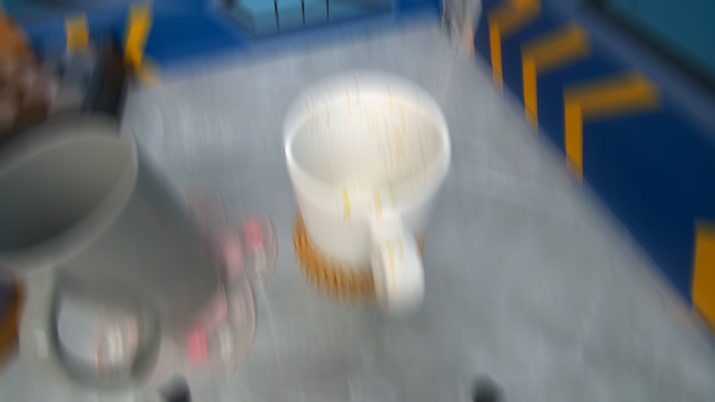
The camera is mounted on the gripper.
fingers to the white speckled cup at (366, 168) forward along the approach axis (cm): 16.7
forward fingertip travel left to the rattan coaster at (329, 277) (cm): 12.2
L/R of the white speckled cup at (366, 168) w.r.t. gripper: right
